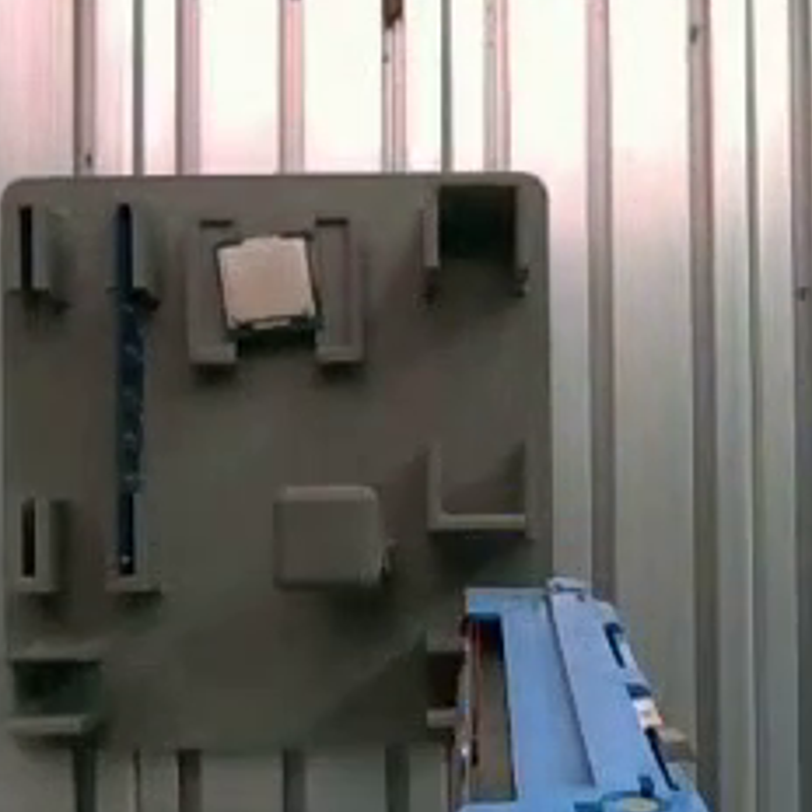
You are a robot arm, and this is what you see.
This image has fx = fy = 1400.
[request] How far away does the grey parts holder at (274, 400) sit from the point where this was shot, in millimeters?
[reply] 529 mm.
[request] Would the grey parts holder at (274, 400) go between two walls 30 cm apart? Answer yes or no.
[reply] Yes.
